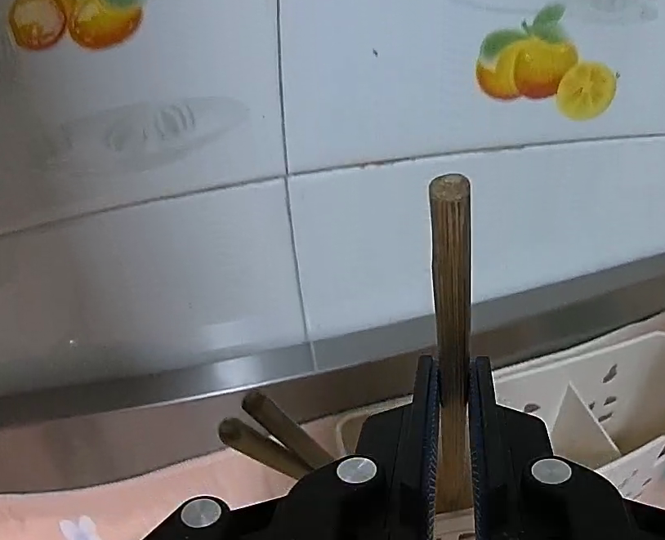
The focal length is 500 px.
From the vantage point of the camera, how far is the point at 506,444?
0.09 m

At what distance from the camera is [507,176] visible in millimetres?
275

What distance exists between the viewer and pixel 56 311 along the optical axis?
25.6cm

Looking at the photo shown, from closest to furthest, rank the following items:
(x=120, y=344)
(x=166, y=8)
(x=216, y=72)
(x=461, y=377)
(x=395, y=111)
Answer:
(x=461, y=377), (x=166, y=8), (x=216, y=72), (x=395, y=111), (x=120, y=344)

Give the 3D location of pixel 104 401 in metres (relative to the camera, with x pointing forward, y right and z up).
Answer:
(0.274, -0.140, -0.078)

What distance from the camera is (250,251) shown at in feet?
0.87

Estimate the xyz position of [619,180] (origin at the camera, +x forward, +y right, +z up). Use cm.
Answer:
(29.7, 19.2, 6.1)

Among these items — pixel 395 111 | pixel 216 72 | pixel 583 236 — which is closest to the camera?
pixel 216 72

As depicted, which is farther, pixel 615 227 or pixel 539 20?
pixel 615 227

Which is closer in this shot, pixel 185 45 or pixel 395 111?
pixel 185 45

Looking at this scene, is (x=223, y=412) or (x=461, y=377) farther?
(x=223, y=412)

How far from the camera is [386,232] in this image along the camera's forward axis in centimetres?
27.8

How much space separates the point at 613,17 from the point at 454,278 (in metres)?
0.23

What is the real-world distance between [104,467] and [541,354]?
313mm

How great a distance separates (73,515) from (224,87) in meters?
0.30

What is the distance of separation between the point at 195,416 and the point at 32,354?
0.11m

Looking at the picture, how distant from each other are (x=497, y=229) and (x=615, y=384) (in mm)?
120

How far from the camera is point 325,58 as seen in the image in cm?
21.6

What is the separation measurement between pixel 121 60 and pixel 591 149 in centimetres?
26.9

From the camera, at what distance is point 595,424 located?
0.24 meters

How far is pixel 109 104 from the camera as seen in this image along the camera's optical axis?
0.20m

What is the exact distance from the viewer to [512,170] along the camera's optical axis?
0.27 meters

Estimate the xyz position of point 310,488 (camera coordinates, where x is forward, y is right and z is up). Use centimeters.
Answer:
(7.9, -0.5, -3.6)
